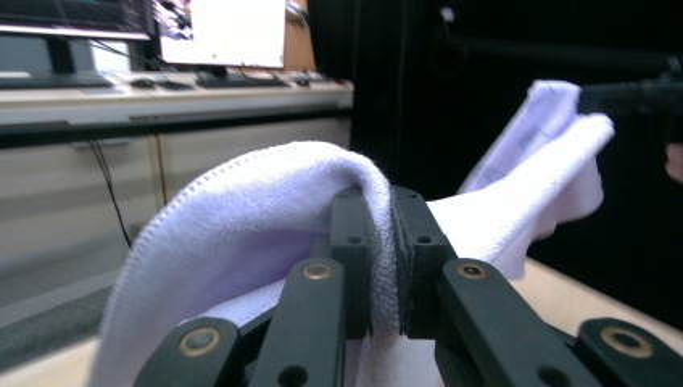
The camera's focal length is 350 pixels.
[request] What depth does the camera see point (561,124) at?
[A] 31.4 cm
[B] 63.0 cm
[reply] A
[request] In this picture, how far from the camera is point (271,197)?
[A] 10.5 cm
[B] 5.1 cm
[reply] A
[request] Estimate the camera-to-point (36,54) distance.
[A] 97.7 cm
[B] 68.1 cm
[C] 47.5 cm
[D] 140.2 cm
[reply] D
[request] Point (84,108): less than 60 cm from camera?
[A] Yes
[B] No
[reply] B
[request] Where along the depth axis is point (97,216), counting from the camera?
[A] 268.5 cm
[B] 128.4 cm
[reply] B
